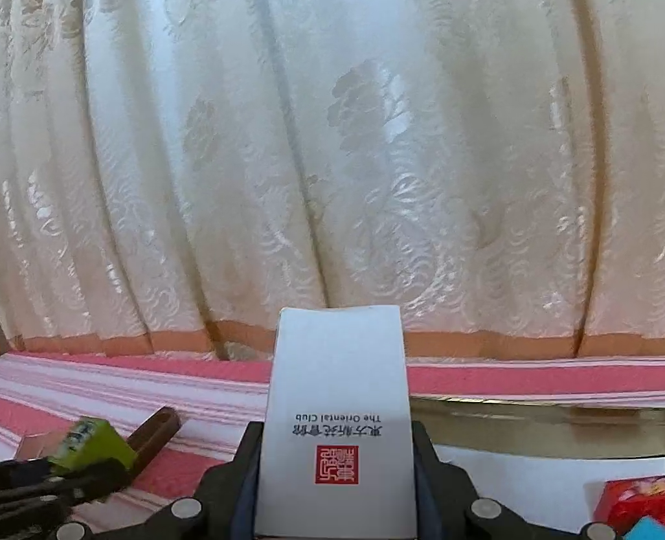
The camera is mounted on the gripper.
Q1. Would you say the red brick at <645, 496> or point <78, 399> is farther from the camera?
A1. point <78, 399>

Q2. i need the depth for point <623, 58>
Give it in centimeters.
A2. 25.9 cm

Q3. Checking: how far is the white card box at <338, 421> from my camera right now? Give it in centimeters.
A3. 9.8 cm

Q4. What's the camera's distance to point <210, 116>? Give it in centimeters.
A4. 38.3 cm

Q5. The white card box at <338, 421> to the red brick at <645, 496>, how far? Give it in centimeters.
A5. 19.0 cm

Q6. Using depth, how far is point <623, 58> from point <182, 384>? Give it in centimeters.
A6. 56.7 cm

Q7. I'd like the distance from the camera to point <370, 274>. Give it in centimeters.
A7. 40.1 cm

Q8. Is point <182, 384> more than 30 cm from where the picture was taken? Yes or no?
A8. yes

